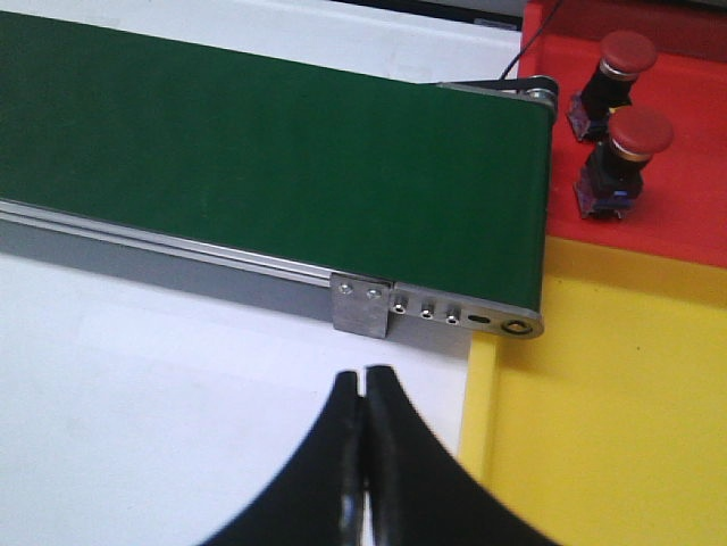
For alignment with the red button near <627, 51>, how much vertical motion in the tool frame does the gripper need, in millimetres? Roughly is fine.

Nudge it 69 millimetres up.

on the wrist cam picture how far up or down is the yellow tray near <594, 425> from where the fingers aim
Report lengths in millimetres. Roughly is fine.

Shift 132 millimetres down to line up.

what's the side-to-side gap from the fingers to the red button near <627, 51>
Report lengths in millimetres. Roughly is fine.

About 176 millimetres to the right.

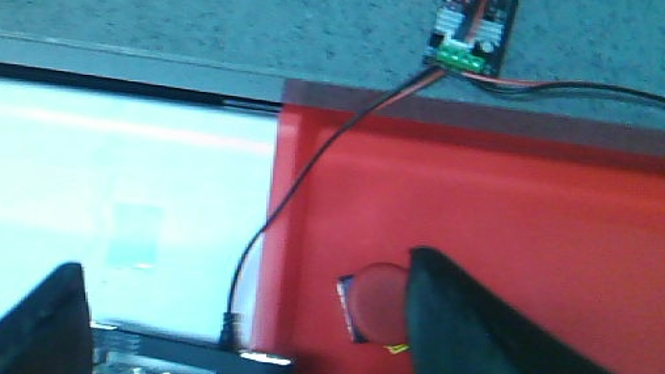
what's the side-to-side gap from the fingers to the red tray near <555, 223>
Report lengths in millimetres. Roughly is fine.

About 180 millimetres to the right.

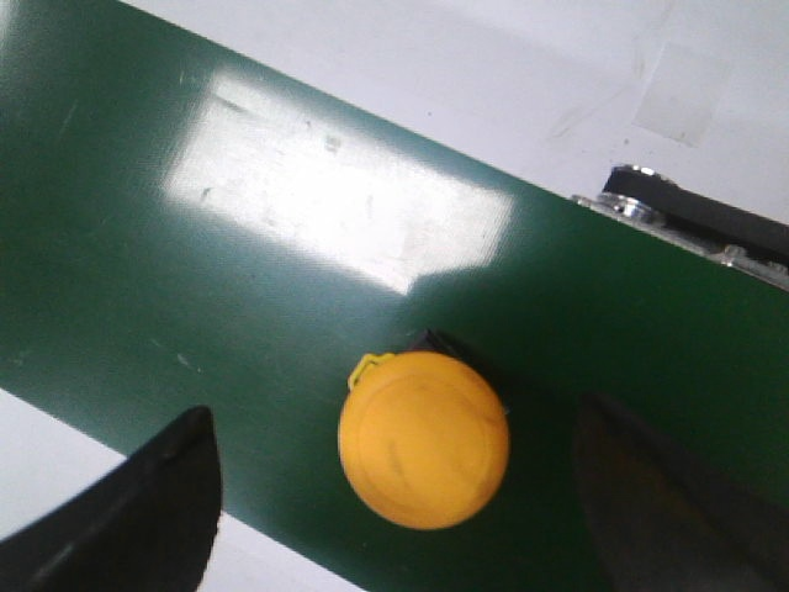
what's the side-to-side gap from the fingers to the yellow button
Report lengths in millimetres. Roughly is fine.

About 4 millimetres to the right.

